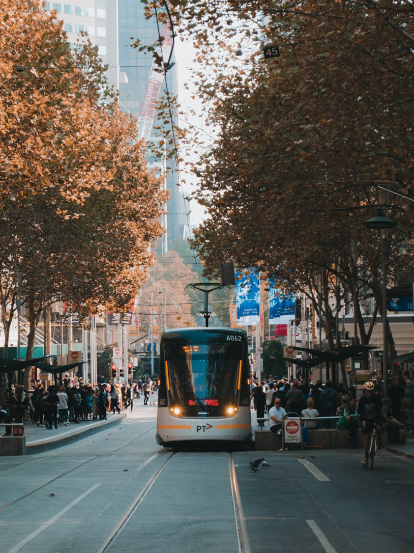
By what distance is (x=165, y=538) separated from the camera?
37.1ft

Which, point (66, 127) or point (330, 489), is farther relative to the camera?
point (66, 127)

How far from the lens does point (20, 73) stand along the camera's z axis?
2900 cm

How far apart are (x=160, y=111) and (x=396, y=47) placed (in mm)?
6761

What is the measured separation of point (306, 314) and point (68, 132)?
29708 mm

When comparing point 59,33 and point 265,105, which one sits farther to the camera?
point 59,33

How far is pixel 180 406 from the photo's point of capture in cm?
2558

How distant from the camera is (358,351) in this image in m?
33.8

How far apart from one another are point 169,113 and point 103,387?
31948 mm

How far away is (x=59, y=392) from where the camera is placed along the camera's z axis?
1761 inches

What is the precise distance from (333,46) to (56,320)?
5752cm

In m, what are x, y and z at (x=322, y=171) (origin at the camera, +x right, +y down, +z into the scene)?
(2.85, -2.59, 23.34)

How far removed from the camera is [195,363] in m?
26.0

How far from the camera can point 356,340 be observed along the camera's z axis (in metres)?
41.8

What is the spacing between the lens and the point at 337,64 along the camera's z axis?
18206 millimetres

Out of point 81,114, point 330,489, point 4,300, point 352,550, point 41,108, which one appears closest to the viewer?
point 352,550

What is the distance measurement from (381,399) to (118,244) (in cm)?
2693

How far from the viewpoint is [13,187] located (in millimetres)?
24355

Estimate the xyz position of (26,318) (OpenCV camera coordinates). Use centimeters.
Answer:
(-1301, 299, 6804)

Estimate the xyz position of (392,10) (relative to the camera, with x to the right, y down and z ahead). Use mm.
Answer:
(3335, -4770, 17080)

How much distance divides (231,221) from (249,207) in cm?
392

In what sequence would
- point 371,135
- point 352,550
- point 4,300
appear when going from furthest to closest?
point 4,300
point 371,135
point 352,550

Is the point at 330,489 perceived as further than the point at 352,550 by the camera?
Yes
